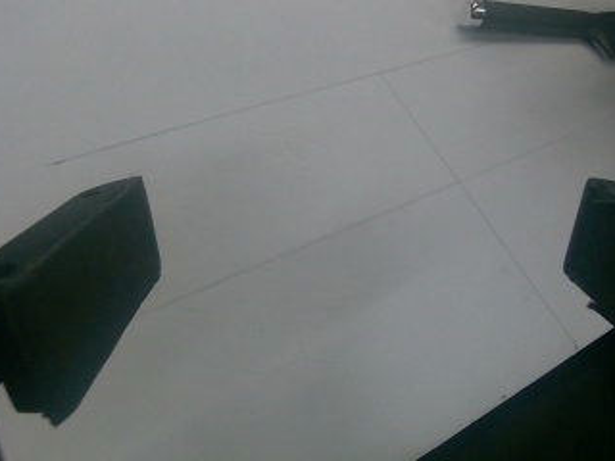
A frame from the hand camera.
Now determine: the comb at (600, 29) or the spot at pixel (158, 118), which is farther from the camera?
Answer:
comb at (600, 29)
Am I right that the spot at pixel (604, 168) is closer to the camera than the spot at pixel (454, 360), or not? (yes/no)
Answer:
No.
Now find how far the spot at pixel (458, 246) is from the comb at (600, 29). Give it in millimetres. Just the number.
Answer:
234
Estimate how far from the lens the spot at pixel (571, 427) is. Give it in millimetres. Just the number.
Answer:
182
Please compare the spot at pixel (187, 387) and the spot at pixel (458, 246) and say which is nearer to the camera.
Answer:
spot at pixel (187, 387)
